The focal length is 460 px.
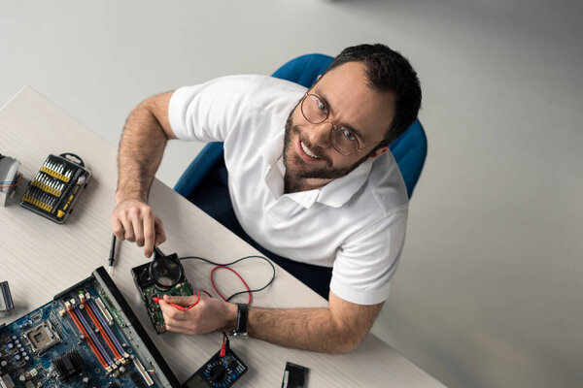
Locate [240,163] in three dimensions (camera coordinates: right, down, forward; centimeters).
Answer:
(-16, -9, 140)

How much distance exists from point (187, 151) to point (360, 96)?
1.47 metres

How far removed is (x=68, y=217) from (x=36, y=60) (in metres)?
1.63

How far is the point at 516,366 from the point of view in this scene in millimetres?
2158

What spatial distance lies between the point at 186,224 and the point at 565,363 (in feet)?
6.53

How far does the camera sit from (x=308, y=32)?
2.82m

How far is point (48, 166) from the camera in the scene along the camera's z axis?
4.13ft

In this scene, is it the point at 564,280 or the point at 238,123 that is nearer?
the point at 238,123

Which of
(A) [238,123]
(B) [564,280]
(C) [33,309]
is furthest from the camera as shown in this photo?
(B) [564,280]

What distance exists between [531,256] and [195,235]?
1.95 metres

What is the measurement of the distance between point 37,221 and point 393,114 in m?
0.99

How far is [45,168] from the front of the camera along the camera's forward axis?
4.12ft

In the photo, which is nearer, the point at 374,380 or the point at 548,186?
the point at 374,380

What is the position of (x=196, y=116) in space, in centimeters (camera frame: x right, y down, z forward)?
(-29, -24, 139)

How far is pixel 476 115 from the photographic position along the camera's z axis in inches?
108

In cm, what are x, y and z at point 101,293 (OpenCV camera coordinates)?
(-46, 24, 110)

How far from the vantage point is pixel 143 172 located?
4.34 ft

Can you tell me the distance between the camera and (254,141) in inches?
53.4

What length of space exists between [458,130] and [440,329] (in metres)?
1.17

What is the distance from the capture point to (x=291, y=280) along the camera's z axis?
1288mm

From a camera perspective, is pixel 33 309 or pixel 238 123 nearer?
pixel 33 309

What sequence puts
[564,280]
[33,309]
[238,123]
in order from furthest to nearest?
[564,280] > [238,123] > [33,309]

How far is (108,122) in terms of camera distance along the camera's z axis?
2.40 metres
